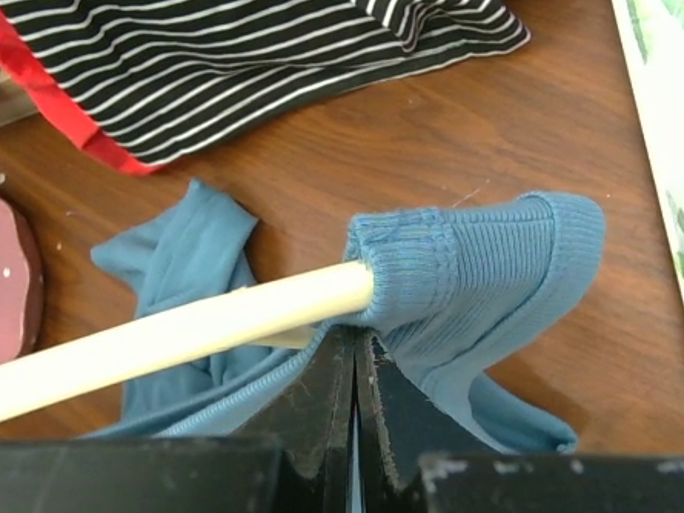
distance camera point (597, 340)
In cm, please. I'd estimate 29.8 centimetres.
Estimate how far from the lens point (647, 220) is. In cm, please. 29.3 centimetres or so.
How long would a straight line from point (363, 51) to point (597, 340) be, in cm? Straight line: 19.5 centimetres.
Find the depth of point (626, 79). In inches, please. Approximately 11.9 inches.
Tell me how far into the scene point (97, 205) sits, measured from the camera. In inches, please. Point (97, 205) sits about 17.5 inches away.
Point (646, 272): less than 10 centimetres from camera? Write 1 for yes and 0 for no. 0
